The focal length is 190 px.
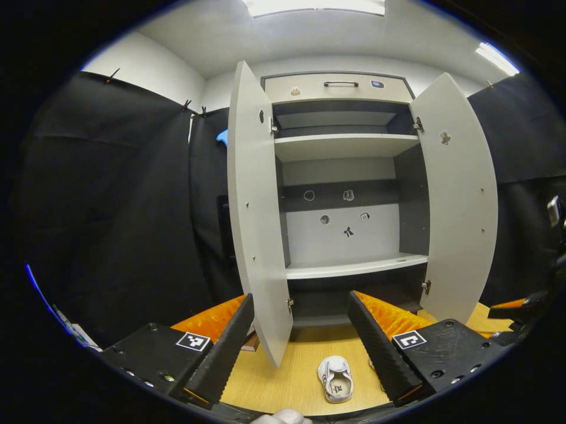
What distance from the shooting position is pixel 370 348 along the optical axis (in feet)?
0.245

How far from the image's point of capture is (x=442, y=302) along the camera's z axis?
0.310 m

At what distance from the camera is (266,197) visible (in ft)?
1.313

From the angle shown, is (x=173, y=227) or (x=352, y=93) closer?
(x=352, y=93)

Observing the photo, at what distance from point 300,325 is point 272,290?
0.225m

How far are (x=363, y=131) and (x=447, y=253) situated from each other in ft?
2.066

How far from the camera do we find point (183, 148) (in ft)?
2.915

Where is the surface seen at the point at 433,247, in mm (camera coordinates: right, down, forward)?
(427, 117, 406)

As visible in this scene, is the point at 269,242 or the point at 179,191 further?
the point at 179,191

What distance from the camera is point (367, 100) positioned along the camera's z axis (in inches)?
18.22

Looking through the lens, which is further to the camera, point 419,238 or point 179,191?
point 179,191

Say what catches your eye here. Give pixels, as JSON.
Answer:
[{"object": "white shoe", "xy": [336, 378]}]

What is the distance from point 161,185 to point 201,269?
545 mm

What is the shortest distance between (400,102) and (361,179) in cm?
38.8

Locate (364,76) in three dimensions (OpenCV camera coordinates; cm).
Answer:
(25.5, -53.0, 43.6)

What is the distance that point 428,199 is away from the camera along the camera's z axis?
1.471 feet

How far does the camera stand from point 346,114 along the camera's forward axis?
583 millimetres

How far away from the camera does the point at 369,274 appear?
2.212 feet
